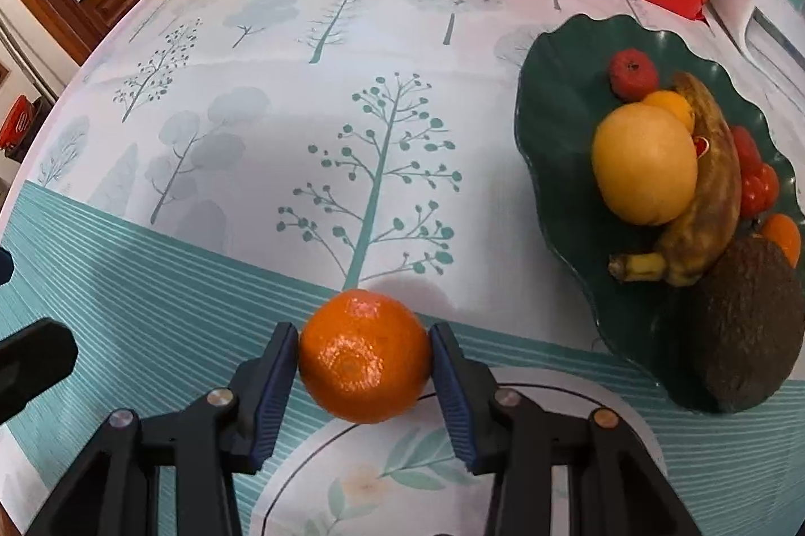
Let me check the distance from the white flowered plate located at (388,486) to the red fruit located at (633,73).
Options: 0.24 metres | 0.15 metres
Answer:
0.24 metres
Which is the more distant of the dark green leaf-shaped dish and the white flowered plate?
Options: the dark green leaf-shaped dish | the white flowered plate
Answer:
the dark green leaf-shaped dish
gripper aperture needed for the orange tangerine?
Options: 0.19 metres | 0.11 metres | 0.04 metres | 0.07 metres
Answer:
0.04 metres
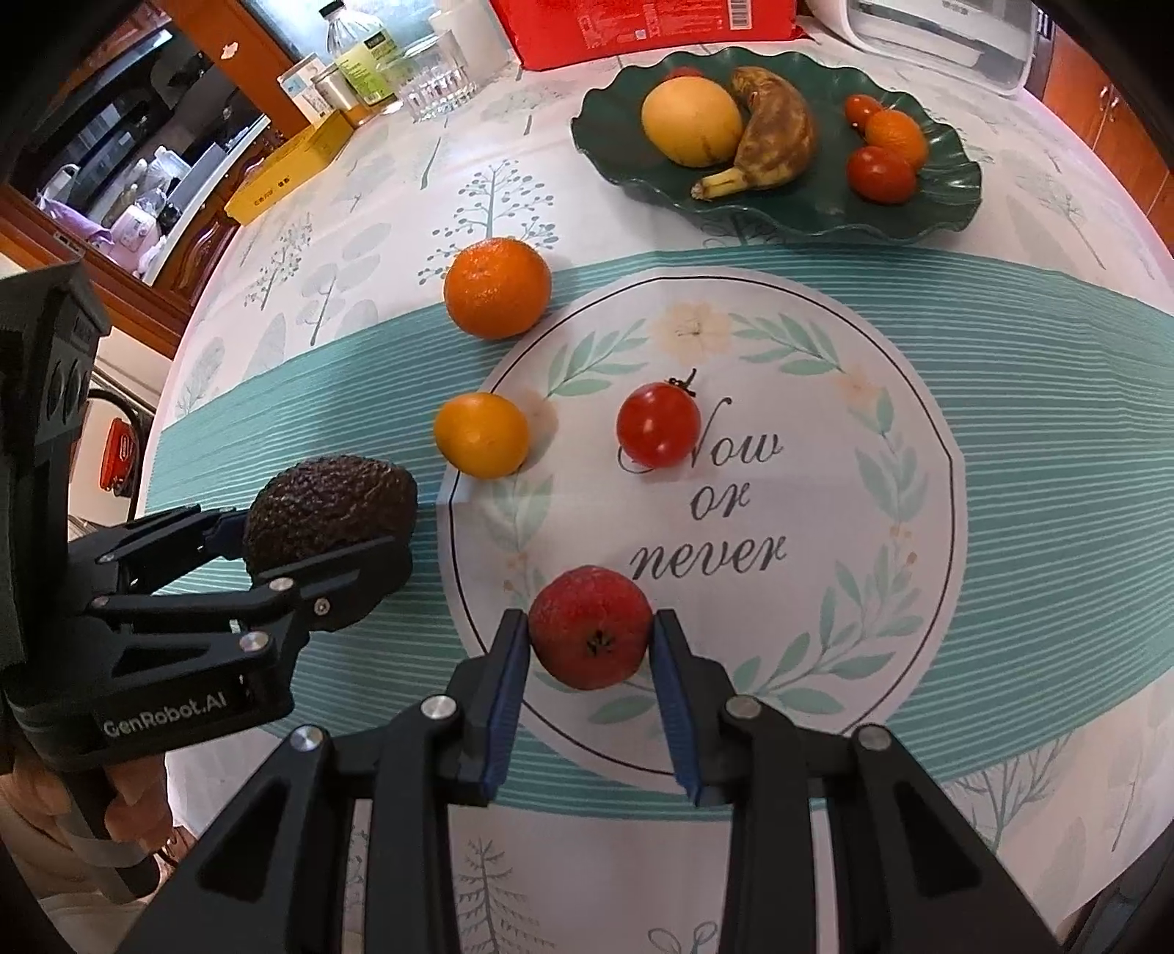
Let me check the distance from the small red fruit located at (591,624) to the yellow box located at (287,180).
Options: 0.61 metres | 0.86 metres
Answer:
0.61 metres
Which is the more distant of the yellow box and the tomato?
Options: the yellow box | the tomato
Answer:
the yellow box
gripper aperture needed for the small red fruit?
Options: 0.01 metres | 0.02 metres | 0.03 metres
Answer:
0.03 metres
